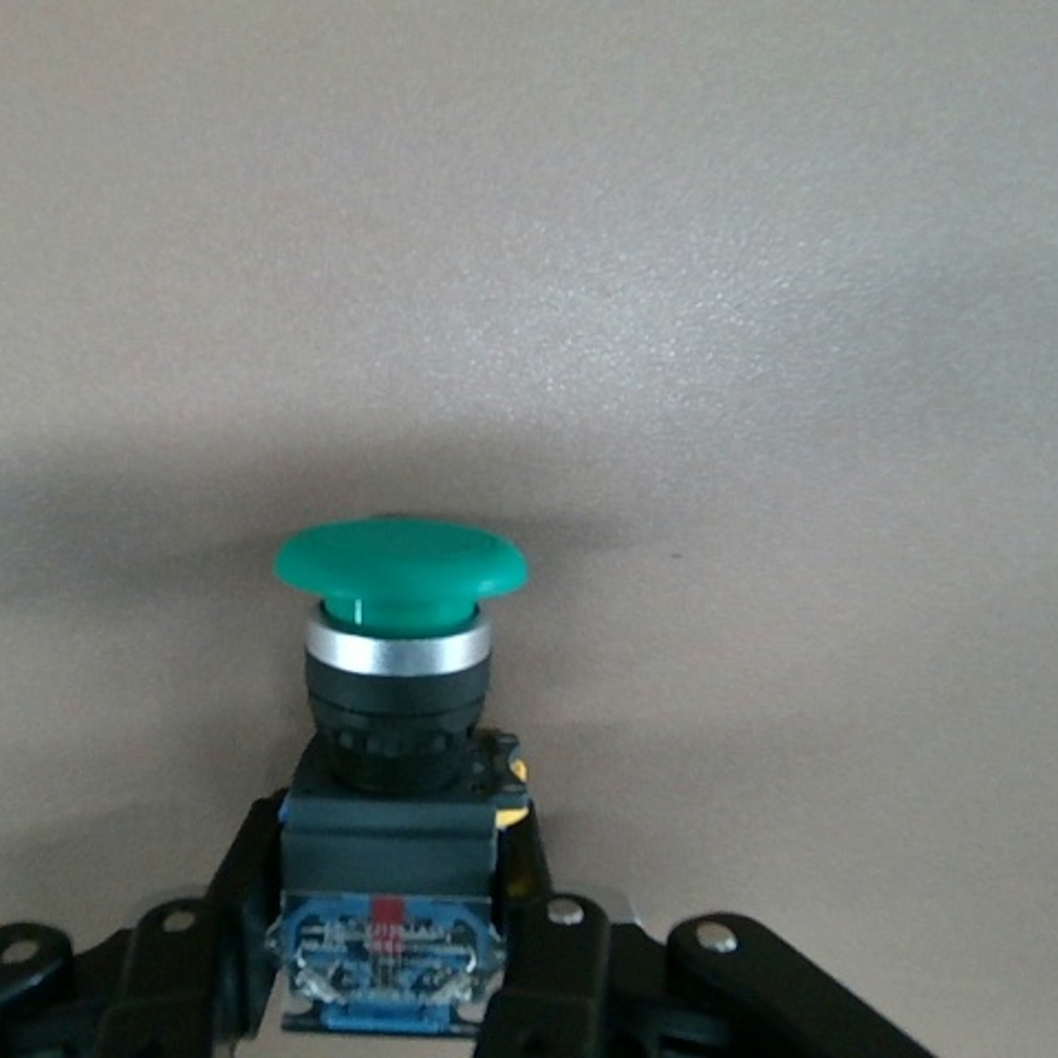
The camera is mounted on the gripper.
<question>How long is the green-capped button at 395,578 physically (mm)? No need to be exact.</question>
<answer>38 millimetres</answer>
